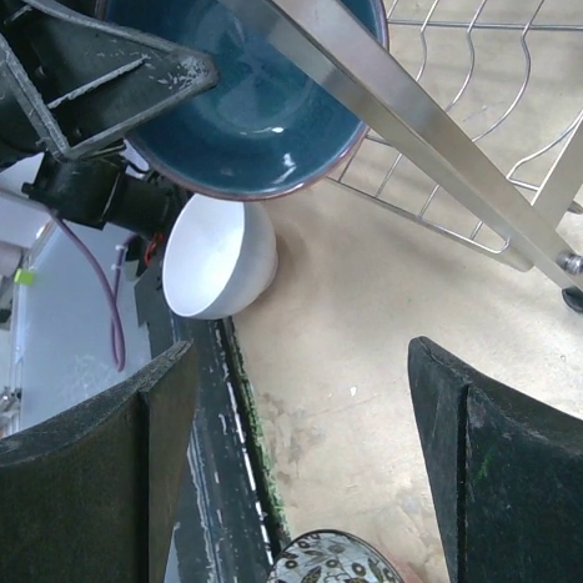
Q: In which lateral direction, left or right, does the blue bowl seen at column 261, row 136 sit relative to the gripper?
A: left
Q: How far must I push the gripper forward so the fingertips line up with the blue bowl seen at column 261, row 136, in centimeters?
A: 15
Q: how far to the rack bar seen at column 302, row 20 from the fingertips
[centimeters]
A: 9
